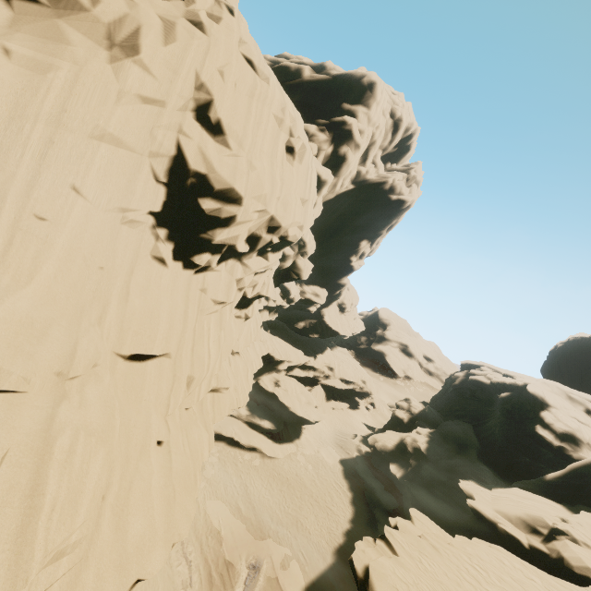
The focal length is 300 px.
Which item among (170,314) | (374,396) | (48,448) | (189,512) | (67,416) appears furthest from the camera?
(374,396)

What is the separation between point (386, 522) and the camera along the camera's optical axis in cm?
2955

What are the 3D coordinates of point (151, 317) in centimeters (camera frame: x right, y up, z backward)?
(-506, -76, -1041)

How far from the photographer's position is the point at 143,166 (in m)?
10.5

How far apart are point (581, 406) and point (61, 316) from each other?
46.9 m

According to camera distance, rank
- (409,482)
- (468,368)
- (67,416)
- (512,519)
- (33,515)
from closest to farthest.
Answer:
1. (33,515)
2. (67,416)
3. (512,519)
4. (409,482)
5. (468,368)

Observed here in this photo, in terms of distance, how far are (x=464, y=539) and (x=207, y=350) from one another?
1710 centimetres

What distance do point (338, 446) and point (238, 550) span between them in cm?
1961

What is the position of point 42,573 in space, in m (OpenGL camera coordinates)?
(-3.95, -4.34, -4.61)

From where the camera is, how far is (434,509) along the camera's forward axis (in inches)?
1048

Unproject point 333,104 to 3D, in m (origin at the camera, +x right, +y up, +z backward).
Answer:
(4.01, 19.94, -30.91)

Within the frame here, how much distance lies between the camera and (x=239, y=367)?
68.2 ft

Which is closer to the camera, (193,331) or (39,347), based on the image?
(39,347)

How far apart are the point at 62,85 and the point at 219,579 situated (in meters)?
30.4

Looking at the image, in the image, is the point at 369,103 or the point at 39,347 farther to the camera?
the point at 369,103

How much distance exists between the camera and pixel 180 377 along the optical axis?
11.0m

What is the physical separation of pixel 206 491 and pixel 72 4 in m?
33.1

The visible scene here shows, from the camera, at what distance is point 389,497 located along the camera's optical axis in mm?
32250

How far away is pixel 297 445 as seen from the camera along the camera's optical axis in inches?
1459

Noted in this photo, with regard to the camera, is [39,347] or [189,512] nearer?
[39,347]

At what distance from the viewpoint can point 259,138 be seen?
14484 mm

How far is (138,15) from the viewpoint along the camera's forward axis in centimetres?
1007

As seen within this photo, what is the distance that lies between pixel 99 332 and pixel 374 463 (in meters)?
38.4
